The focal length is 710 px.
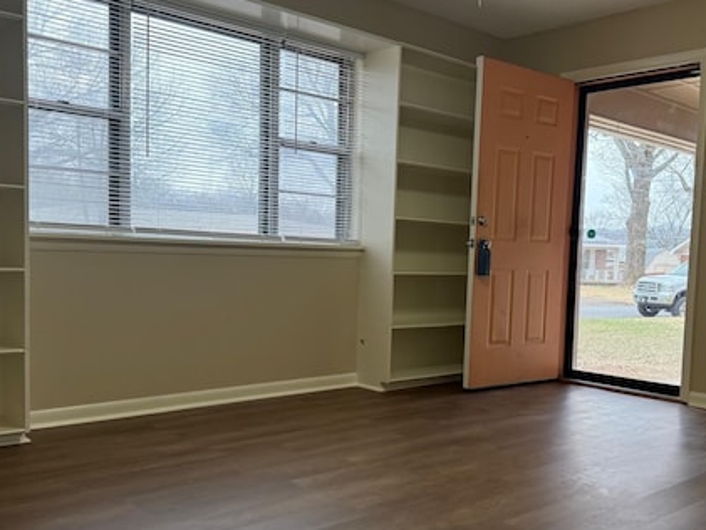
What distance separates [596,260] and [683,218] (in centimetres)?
67

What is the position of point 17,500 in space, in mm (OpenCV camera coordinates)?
(-1148, 809, 2435)

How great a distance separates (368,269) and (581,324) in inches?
67.7

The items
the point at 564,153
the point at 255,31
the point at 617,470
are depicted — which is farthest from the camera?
the point at 564,153

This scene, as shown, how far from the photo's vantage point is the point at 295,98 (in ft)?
14.5

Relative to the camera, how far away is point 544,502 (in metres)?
2.49

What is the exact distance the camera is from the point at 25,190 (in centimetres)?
310

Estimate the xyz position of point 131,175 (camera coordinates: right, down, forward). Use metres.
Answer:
(-1.15, -0.46, 3.78)

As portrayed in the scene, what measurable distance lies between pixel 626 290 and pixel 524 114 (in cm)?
161

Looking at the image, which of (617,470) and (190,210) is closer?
(617,470)

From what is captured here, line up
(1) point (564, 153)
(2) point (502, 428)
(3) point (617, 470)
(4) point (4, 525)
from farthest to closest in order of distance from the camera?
1. (1) point (564, 153)
2. (2) point (502, 428)
3. (3) point (617, 470)
4. (4) point (4, 525)

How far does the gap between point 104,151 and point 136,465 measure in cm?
166

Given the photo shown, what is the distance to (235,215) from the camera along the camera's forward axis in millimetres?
4172

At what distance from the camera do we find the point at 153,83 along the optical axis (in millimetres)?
3829

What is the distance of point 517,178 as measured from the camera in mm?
4728

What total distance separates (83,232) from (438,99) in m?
2.56

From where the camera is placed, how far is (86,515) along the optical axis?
7.57 feet

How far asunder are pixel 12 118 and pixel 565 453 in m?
2.87

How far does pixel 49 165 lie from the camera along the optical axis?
3510 millimetres

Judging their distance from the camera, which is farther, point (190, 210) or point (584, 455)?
point (190, 210)

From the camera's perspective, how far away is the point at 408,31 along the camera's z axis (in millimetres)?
4817

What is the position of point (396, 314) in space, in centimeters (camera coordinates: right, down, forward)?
(30, 34, 475)

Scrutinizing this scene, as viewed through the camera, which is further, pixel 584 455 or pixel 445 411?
pixel 445 411
